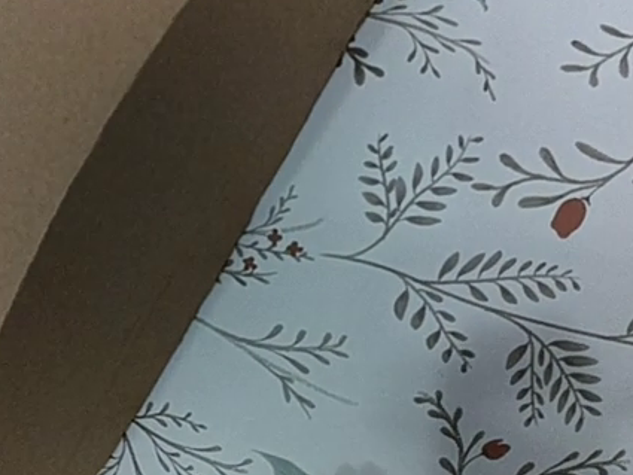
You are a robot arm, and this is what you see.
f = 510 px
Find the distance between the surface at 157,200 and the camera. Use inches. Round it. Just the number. 4
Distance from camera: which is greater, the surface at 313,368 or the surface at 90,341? surface at 313,368
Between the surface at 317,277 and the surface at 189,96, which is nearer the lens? surface at 189,96
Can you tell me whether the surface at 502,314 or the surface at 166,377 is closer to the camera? surface at 502,314
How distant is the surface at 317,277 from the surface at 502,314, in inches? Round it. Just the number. 2
